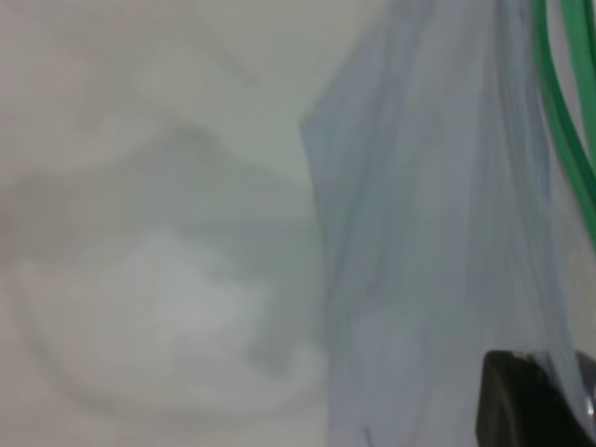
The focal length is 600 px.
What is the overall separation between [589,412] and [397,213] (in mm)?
229

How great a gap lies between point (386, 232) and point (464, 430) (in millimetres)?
109

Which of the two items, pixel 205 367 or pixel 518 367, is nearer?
pixel 518 367

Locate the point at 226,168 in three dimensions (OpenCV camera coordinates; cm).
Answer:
(-4.8, -3.6, 39.7)

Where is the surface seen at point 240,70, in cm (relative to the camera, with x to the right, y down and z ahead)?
(-4.1, -11.1, 43.4)

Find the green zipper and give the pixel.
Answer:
(565, 135)

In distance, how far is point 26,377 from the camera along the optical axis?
0.359m

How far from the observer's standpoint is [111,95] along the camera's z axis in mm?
451

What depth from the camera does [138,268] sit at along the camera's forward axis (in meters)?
0.378

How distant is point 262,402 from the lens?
321 millimetres

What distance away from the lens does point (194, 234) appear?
0.380m

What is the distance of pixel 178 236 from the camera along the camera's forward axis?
1.254 feet

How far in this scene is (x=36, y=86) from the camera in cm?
47.0

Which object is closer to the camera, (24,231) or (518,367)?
(518,367)

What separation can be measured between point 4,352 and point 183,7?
28.5cm

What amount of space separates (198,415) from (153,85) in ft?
0.804

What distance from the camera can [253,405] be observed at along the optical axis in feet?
1.054
